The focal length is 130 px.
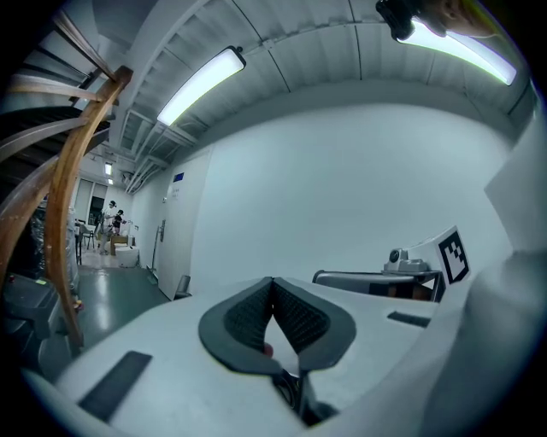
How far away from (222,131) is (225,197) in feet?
3.203

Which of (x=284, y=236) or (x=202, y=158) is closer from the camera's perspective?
(x=284, y=236)

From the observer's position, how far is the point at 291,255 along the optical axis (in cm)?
80.8

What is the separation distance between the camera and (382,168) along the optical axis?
0.640 meters

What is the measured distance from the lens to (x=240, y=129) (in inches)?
50.04

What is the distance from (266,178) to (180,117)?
177.5 centimetres

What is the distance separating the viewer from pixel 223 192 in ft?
3.875

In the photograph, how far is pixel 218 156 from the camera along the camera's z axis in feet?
4.395

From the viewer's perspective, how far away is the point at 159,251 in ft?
5.519

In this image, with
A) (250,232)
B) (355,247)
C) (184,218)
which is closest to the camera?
(355,247)

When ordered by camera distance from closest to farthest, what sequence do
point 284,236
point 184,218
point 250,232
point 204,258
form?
1. point 284,236
2. point 250,232
3. point 204,258
4. point 184,218

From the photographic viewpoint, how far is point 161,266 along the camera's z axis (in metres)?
1.585

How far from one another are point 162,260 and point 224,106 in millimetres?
2381

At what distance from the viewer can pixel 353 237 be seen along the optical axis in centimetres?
66.8

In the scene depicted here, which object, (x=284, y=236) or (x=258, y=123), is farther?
(x=258, y=123)

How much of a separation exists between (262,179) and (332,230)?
0.642 meters

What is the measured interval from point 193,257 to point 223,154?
1.170m

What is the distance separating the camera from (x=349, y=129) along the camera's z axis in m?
0.766

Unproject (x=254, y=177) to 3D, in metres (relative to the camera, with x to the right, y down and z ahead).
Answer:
(-0.151, -0.324, 1.049)

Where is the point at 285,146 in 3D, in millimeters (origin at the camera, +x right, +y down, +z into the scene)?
(111, -574, 973)

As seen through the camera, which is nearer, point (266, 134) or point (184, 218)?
point (266, 134)

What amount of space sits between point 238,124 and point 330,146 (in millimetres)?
1136

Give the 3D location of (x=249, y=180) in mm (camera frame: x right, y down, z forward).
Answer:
(-198, -309, 1069)
